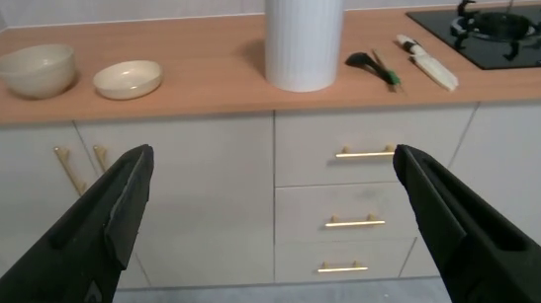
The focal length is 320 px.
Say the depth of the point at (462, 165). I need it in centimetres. 75.4 centimetres
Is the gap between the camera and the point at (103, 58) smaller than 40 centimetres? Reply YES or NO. NO
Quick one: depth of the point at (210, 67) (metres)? 0.703 metres
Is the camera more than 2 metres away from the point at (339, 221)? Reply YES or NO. NO
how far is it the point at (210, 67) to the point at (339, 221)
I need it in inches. 19.9 inches
